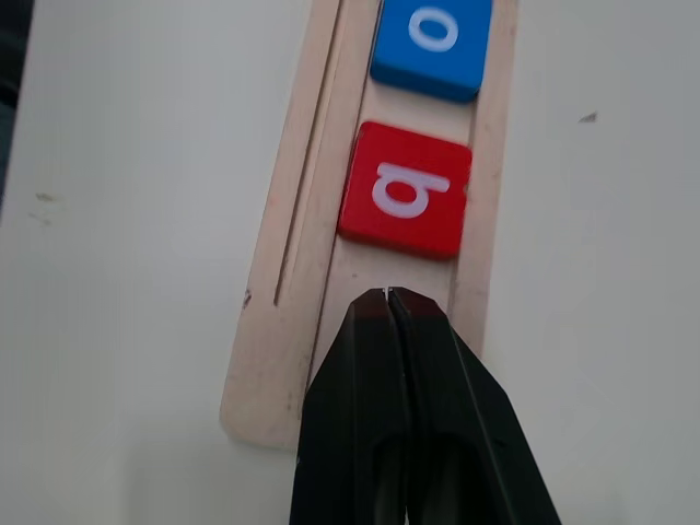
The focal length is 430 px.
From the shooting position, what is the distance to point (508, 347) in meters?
0.11

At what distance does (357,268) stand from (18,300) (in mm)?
84

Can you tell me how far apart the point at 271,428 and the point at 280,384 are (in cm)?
1.0

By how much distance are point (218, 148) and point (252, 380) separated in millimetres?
61

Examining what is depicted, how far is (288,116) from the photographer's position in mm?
118

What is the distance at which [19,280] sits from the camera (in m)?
0.11

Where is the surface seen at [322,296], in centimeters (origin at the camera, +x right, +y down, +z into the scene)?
(-0.6, 0.9, 11.0)

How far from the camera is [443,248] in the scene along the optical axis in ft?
0.36

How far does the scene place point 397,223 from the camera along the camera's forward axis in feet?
0.36

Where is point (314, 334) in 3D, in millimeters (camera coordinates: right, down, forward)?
(-7, 18, 107)

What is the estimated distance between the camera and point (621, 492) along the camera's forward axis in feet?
0.37

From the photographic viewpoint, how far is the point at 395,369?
6.7 cm

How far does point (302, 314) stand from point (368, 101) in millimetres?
62

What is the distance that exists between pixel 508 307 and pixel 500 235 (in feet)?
0.06

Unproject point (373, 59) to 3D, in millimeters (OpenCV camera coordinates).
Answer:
(8, -56, 119)

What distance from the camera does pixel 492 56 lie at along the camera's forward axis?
12.8 centimetres

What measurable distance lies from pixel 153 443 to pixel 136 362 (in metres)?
0.02

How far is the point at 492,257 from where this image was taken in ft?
0.38
